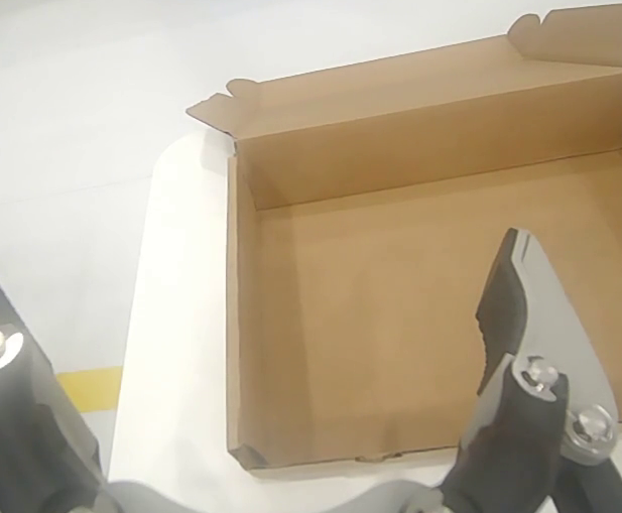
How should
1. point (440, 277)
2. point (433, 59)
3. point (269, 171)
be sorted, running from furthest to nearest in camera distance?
point (433, 59)
point (269, 171)
point (440, 277)

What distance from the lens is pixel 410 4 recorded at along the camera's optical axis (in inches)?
72.73

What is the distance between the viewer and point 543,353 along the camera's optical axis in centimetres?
9.7

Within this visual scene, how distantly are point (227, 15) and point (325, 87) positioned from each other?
68.94 inches

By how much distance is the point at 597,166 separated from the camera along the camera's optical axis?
38.7 centimetres

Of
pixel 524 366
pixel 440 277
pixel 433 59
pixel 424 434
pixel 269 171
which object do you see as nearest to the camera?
pixel 524 366

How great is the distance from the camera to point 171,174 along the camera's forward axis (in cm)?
45.9

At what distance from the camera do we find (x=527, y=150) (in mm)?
389

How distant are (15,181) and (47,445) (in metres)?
1.851

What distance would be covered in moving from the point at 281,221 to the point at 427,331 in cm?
14.8

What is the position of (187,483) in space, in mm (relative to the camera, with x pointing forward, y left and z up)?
(306, 78, -142)

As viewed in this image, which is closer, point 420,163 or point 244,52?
point 420,163

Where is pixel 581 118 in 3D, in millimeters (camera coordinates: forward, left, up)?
(374, -208, 106)

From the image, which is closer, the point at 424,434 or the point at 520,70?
the point at 424,434

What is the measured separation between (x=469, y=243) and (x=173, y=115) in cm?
153.8

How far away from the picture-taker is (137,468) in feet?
1.028

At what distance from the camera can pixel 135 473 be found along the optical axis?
312mm

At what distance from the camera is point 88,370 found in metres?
1.190

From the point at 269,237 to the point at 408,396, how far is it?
6.44 inches

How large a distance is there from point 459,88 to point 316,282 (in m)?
0.196

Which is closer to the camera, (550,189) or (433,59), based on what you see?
(550,189)

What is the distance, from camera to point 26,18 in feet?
7.641

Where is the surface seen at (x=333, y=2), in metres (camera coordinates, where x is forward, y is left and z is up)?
(1.937, -0.097, 1.061)
